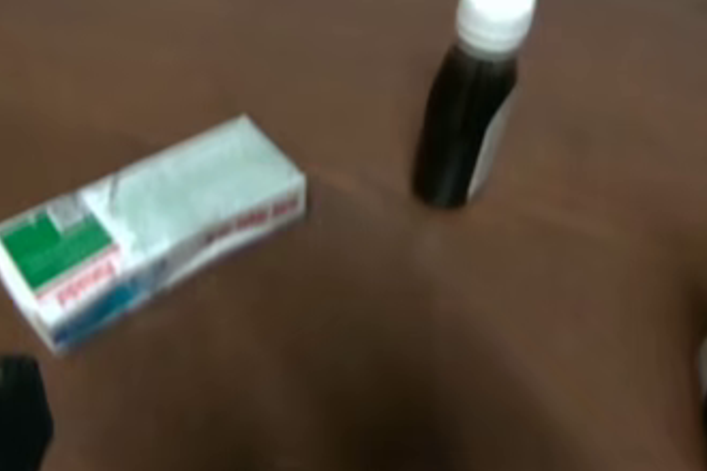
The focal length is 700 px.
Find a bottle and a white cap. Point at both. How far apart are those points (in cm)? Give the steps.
Bottle: pixel (476, 80), depth ≈ 28.6 cm
White cap: pixel (495, 9), depth ≈ 26.7 cm
Offset across the image ≈ 2.6 cm
Depth offset = 28.6 - 26.7 = 1.9 cm
Straight-line distance = √(offset across the image² + depth offset²) = √(2.6² + 1.9²) = 3.2 cm
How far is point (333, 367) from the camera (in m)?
0.274
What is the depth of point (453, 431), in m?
0.261
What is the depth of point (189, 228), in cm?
27.9
